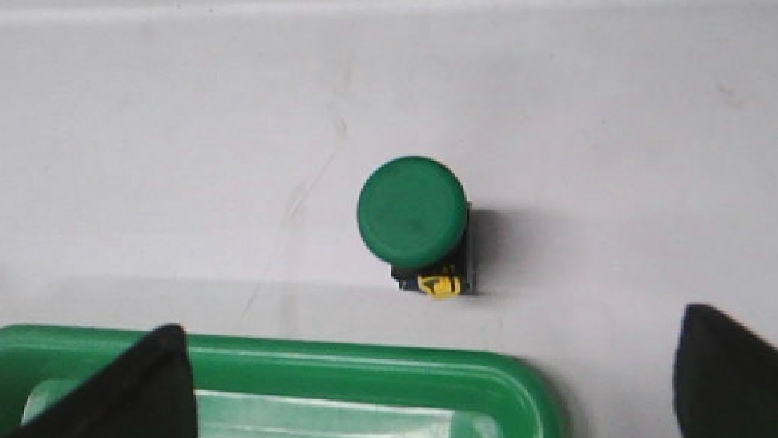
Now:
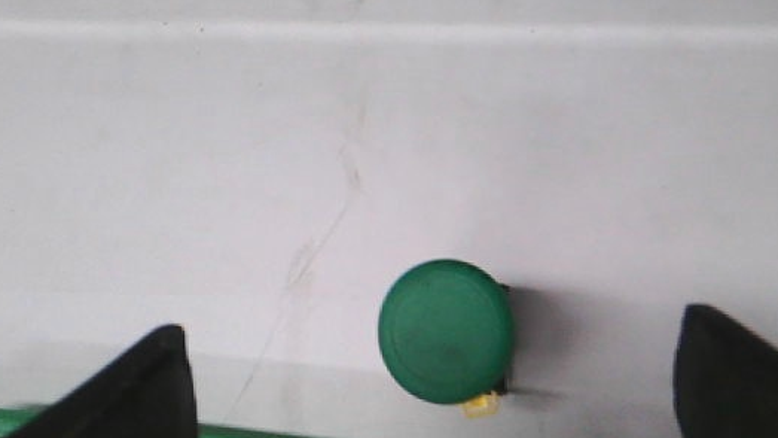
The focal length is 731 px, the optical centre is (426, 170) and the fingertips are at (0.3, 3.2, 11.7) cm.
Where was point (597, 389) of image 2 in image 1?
[547, 288]
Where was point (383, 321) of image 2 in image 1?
[360, 205]
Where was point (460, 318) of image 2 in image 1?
[421, 197]
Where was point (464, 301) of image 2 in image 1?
[425, 185]
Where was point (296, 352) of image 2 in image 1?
[293, 273]
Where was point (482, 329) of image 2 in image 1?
[439, 206]
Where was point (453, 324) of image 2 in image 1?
[415, 202]
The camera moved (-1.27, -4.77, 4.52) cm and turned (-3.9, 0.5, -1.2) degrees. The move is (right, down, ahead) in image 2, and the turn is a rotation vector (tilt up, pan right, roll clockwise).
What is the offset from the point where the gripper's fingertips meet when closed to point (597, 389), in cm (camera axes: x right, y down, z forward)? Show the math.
Same point in image 1: (547, 288)
Lens distortion: small
With the camera's turn undone = (547, 288) rotated by (3.9, -0.5, 1.2) degrees = (537, 240)
Parallax in y = 240 - 389 = -149 px
Pixels from centre = 240 - 170 = 70 px
Depth = (focal length × move down - pixels from centre × move ahead) / parallax = (731 × (-4.77) - 70 × 4.52) / (-149) = (-3486.87 - 316.4) / (-149) = -3803.27 / (-149) = 25.5 cm
Right of the camera = (x - centre x) × depth / focal length = (597 - 426) × 25.5 / 731 = 6.0 cm
Down from the camera = (y - centre y) × depth / focal length = (389 - 170) × 25.5 / 731 = 7.6 cm
Offset = (right, down, depth) - fingertips = (6.0, 7.6, 25.5) - (0.3, 3.2, 11.7) = (5.7, 4.4, 13.8) cm
Between the fingers? no
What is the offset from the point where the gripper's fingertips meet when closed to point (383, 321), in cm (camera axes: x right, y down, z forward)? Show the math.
Same point in image 1: (360, 205)
Lens distortion: small
With the camera's turn undone = (360, 205) rotated by (3.9, -0.5, 1.2) degrees = (353, 154)
Parallax in y = 154 - 321 = -167 px
Pixels from centre = 154 - 170 = -16 px
Depth = (focal length × move down - pixels from centre × move ahead) / parallax = (731 × (-4.77) - (-16) × 4.52) / (-167) = (-3486.87 - (-72.32)) / (-167) = -3414.55 / (-167) = 20.4 cm
Right of the camera = (x - centre x) × depth / focal length = (383 - 426) × 20.4 / 731 = -1.2 cm
Down from the camera = (y - centre y) × depth / focal length = (321 - 170) × 20.4 / 731 = 4.2 cm
Offset = (right, down, depth) - fingertips = (-1.2, 4.2, 20.4) - (0.3, 3.2, 11.7) = (-1.5, 1.0, 8.7) cm
Between the fingers? no
